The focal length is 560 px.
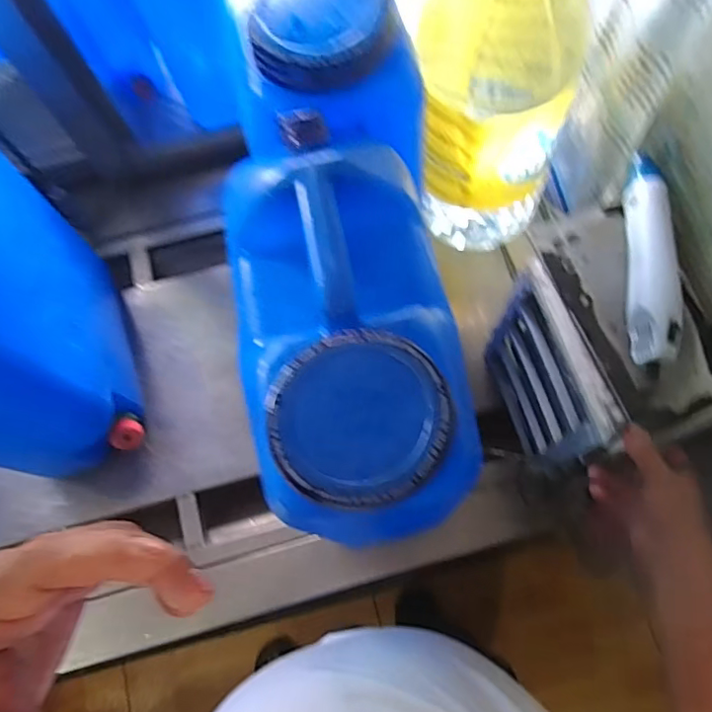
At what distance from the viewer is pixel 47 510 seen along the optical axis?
2.679ft

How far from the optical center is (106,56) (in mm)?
922

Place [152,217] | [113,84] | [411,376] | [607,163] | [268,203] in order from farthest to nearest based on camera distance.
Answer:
[152,217] > [113,84] > [607,163] > [268,203] > [411,376]

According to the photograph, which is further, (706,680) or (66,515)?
(66,515)

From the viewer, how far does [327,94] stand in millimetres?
506

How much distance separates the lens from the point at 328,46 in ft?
1.553

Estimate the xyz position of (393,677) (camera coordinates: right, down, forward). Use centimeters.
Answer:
(2.6, 22.2, 35.8)

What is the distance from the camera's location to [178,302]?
3.000 ft

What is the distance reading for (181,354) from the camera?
880mm

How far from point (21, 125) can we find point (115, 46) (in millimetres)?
184

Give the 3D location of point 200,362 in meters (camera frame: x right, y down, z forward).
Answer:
(-0.239, 0.017, 0.885)

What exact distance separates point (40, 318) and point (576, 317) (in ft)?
1.767

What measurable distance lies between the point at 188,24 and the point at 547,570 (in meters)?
1.339

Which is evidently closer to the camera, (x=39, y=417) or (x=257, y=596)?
(x=39, y=417)

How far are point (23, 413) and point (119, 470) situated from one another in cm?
23.8

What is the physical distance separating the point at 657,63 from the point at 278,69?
1.350 ft

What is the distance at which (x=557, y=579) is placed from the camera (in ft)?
4.316

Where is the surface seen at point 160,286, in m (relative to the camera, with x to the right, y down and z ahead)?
(-0.309, -0.103, 0.923)

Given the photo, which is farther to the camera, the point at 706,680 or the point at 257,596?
the point at 257,596

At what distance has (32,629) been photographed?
0.680 ft

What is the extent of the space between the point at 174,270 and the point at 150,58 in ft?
1.068

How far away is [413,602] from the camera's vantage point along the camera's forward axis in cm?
139.6

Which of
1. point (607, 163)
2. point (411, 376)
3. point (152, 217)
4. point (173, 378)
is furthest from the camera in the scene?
point (152, 217)
